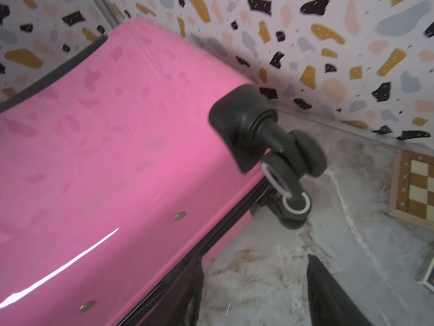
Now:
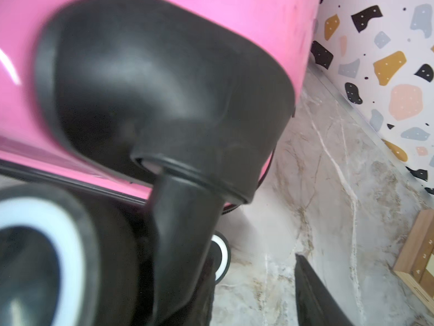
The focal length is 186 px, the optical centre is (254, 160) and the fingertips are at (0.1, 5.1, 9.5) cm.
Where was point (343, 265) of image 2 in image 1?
[342, 228]
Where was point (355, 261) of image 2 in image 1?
[351, 221]
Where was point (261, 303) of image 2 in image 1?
[285, 283]
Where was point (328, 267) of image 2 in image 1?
[330, 235]
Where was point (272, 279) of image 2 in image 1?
[288, 261]
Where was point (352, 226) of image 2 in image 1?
[338, 196]
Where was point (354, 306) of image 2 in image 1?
[365, 257]
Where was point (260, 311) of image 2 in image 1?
[287, 289]
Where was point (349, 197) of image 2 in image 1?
[327, 176]
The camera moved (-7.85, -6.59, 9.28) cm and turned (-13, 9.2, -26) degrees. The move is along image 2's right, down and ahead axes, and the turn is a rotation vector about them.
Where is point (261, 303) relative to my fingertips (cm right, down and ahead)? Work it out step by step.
Match in image 1: (285, 283)
Lens distortion: small
Without the rotation = (285, 283) rotated by (13, -9.2, 26) degrees = (212, 226)
Shift in y = 226 − 303 = -77 px
Pixels from centre = 226 − 160 = 66 px
Depth = (focal length × move down − pixels from centre × move ahead) / shift = (186 × (-6.59) − 66 × 9.28) / (-77) = (-1225.74 − 612.48) / (-77) = -1838.22 / (-77) = 23.9 cm
Right of the camera ≈ 0.9 cm
Down from the camera ≈ 17.2 cm
Offset = (right, down, depth) − fingertips = (0.9, 17.2, 23.9) − (0.1, 5.1, 9.5) = (0.8, 12.1, 14.4) cm
Between the fingers? no
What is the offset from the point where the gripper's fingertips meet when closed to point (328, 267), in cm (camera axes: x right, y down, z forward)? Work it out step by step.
Match in image 1: (330, 235)
Lens distortion: small
Without the rotation = (330, 235) rotated by (13, -9.2, 26) degrees = (267, 205)
Shift in y = 205 − 267 = -62 px
Pixels from centre = 205 − 160 = 45 px
Depth = (focal length × move down − pixels from centre × move ahead) / shift = (186 × (-6.59) − 45 × 9.28) / (-62) = (-1225.74 − 417.6) / (-62) = -1643.34 / (-62) = 26.5 cm
Right of the camera ≈ 10.5 cm
Down from the camera ≈ 14.3 cm
Offset = (right, down, depth) − fingertips = (10.5, 14.3, 26.5) − (0.1, 5.1, 9.5) = (10.4, 9.2, 17.0) cm
Between the fingers? no
